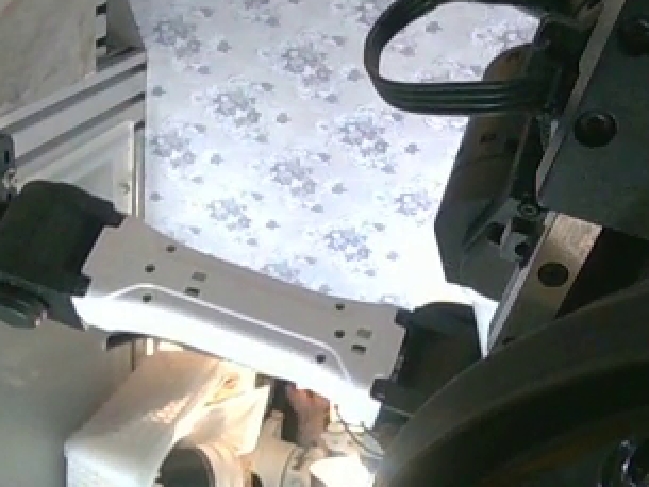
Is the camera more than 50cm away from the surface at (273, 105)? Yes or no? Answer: Yes
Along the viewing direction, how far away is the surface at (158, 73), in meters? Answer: The depth is 0.836m.
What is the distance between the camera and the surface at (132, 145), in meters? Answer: About 0.849m.
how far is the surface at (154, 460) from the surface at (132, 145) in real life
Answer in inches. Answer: I get 12.3in.
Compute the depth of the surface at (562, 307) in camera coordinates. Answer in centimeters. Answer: 16.3cm from the camera.
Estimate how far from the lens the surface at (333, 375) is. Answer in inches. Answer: Depth: 19.0in.
